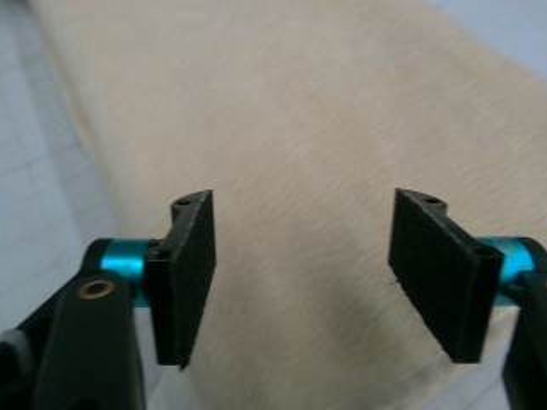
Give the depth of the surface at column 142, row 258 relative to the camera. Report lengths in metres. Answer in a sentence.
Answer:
The depth of the surface at column 142, row 258 is 0.077 metres.
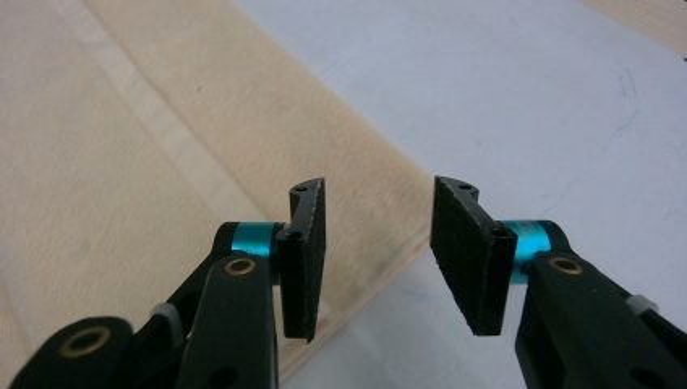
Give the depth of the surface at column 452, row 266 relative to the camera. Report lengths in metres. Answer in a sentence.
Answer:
The depth of the surface at column 452, row 266 is 0.091 metres.
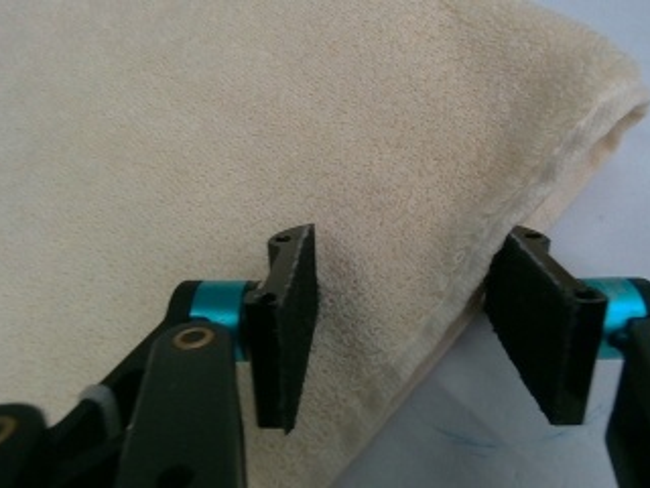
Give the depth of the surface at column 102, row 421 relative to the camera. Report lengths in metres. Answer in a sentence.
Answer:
The depth of the surface at column 102, row 421 is 0.062 metres.
